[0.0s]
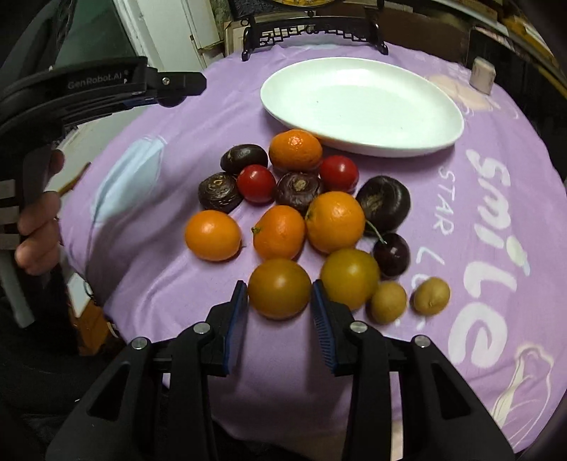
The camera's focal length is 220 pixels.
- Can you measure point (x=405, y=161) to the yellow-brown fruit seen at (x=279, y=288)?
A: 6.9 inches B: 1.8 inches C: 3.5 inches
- A: 6.9 inches
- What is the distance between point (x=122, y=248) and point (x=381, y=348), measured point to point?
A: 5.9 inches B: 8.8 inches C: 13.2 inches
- B: 8.8 inches
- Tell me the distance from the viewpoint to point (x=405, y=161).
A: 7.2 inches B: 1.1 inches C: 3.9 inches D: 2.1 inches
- A: 7.2 inches
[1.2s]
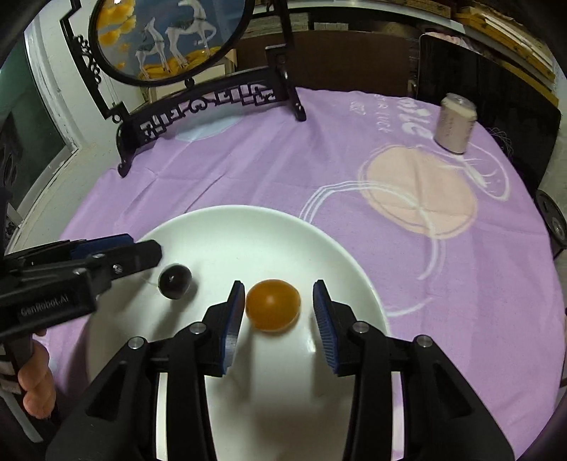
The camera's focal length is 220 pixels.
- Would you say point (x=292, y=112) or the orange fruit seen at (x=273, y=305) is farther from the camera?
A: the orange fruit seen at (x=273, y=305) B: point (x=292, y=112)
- B: point (x=292, y=112)
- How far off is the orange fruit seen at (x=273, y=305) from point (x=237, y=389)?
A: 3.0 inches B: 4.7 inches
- A: 3.0 inches
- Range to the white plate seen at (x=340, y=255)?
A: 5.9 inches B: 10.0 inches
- A: 5.9 inches
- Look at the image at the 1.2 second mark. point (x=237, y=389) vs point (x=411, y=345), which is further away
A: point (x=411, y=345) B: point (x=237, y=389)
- B: point (x=237, y=389)
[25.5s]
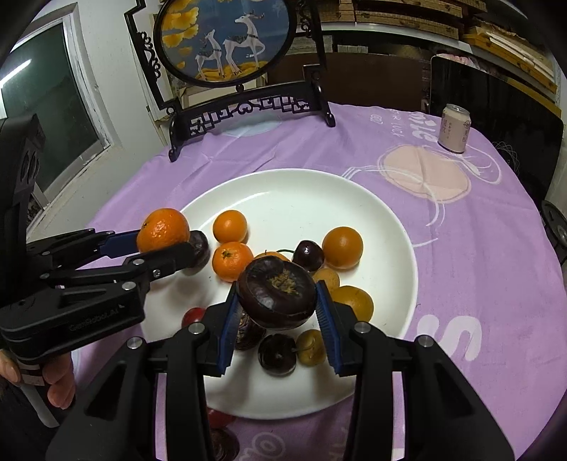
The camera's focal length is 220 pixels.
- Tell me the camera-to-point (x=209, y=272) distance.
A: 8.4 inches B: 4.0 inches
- A: 8.4 inches
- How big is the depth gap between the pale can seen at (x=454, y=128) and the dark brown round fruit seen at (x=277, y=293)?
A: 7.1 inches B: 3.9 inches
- A: 7.1 inches
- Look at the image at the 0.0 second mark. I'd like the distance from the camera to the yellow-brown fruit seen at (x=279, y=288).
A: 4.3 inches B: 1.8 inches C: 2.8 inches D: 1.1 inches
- A: 4.3 inches
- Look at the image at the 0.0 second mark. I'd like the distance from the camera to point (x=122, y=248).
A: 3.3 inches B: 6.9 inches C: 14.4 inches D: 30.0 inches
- B: 6.9 inches
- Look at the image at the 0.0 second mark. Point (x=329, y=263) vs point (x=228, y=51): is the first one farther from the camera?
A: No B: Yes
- A: No
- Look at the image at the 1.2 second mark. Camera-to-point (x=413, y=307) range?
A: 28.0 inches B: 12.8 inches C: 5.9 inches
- C: 5.9 inches
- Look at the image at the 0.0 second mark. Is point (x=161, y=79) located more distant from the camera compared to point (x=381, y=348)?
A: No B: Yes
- B: Yes
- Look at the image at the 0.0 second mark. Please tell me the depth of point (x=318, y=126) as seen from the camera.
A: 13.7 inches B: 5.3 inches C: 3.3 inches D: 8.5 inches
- D: 8.5 inches
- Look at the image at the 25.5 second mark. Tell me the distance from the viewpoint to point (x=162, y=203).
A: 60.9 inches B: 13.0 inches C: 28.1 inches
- B: 13.0 inches
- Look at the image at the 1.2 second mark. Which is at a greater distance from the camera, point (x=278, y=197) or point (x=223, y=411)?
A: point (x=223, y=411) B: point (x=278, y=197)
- B: point (x=278, y=197)
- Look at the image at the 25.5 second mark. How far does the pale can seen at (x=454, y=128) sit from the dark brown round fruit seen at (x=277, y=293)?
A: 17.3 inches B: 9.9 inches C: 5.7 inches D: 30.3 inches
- A: 17.3 inches
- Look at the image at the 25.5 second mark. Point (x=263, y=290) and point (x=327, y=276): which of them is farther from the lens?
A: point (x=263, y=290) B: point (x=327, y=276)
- B: point (x=327, y=276)
